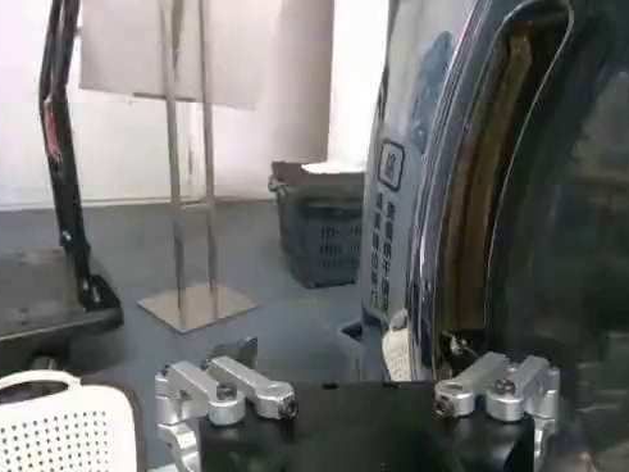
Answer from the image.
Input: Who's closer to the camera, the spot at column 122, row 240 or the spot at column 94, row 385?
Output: The spot at column 94, row 385.
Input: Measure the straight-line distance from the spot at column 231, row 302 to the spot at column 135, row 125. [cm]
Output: 176 centimeters.
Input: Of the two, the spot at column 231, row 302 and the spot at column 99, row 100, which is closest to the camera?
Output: The spot at column 231, row 302.
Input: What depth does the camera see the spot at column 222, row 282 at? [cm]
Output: 159 centimeters.
